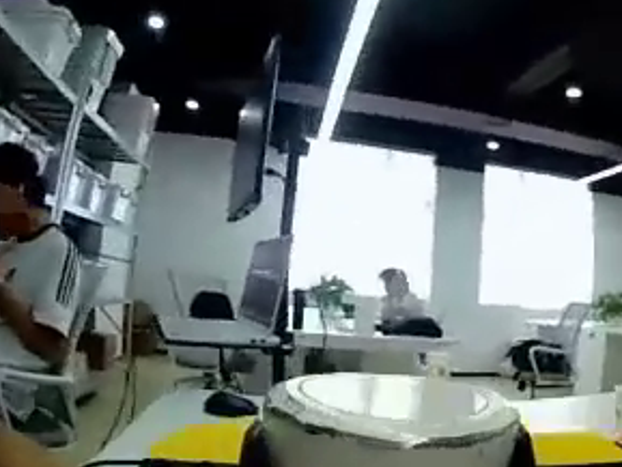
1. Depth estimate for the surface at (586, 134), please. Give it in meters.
4.061 m
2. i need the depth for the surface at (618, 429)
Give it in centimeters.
65.4 cm
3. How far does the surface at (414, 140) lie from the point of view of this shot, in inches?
186.4 in
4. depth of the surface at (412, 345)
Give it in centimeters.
211.5 cm
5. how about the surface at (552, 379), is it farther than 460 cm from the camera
no
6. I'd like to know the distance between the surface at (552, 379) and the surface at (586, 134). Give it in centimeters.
279.4 cm
